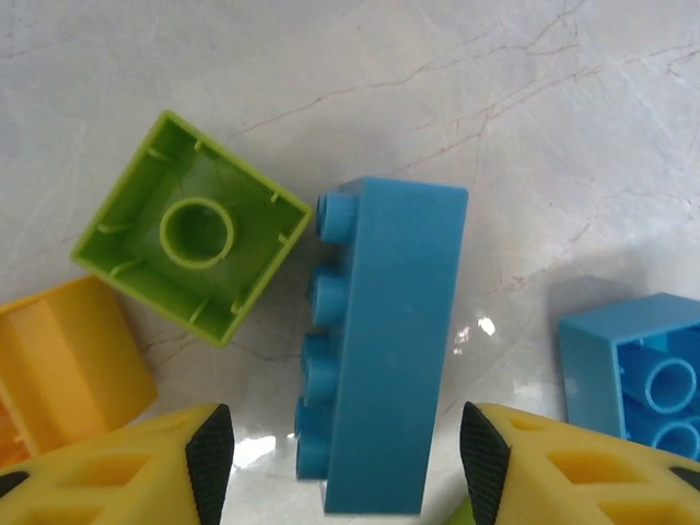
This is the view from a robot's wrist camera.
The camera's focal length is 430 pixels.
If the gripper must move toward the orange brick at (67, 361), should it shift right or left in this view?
left
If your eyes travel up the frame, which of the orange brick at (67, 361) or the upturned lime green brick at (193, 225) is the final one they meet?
the upturned lime green brick
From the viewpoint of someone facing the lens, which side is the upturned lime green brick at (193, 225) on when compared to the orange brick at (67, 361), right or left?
left
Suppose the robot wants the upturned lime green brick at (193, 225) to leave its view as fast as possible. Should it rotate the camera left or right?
right
